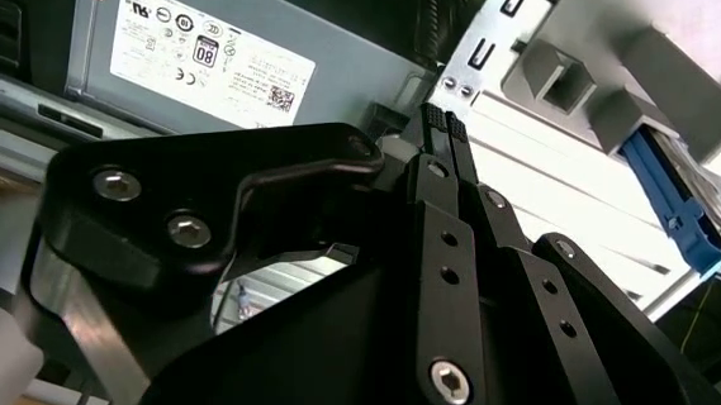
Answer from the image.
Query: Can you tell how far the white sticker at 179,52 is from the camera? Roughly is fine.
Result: 20 centimetres
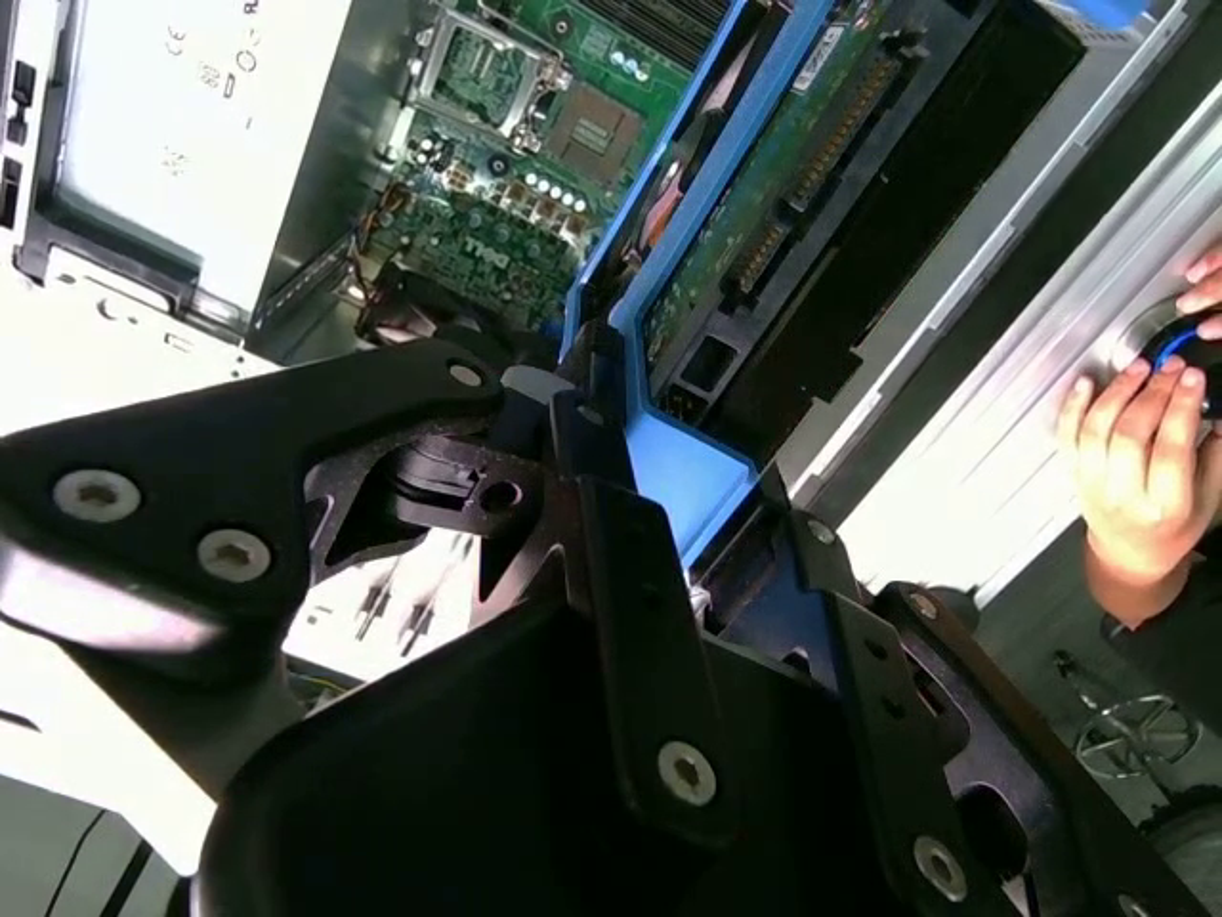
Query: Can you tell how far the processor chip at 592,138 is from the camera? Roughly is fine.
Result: 39 centimetres
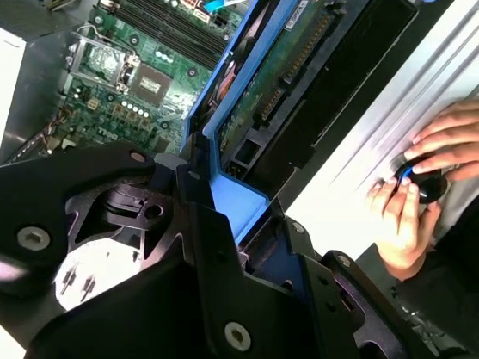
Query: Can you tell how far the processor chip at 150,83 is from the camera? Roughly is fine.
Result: 41 centimetres
